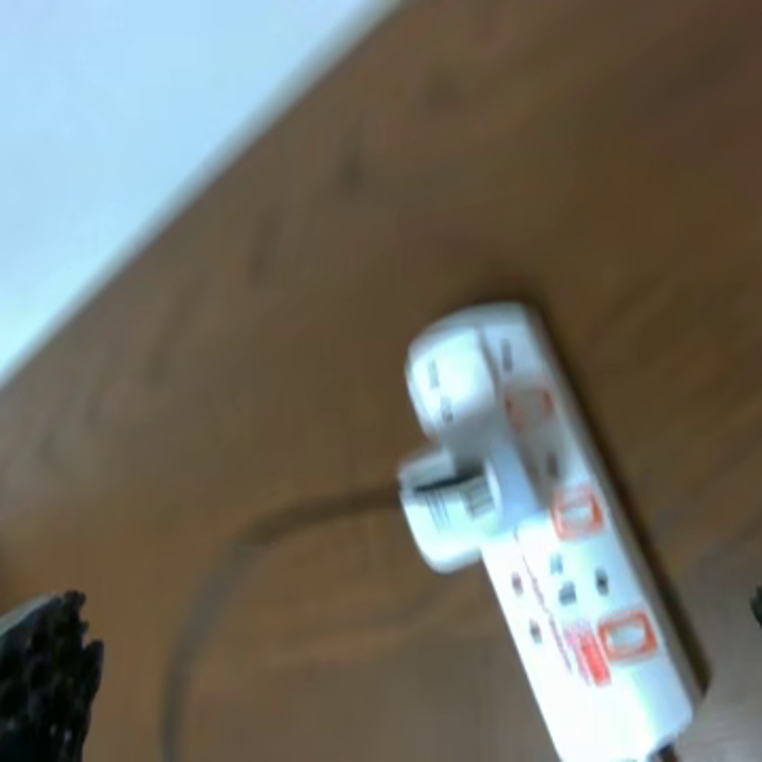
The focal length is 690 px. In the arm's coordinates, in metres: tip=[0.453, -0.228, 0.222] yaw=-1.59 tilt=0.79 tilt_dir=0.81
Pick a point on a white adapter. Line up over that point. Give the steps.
White adapter: at (506, 490)
Spot straight below the gripper: (744, 499)
Error right in the picture ≈ -0.080 m
Error up in the picture ≈ 0.003 m
Picture right, in the arm's axes = (cos(yaw), sin(yaw)) = (cos(-1.59), sin(-1.59)) = (-0.019, -1.000)
Picture up, in the arm's axes = (-sin(yaw), cos(yaw)) = (1.000, -0.019)
Move = error right · picture right + error up · picture up = -0.080 · (-0.019, -1.000) + 0.003 · (1.000, -0.019) = (0.005, 0.080) m
Target = tip + move = (0.453, -0.228) + (0.005, 0.080) = (0.458, -0.148) m
Length of the move = √(0.005² + 0.080²) = 0.080 m
Lined up before moving (within 0.02 m)? 0.080 ≥ 0.02, so no
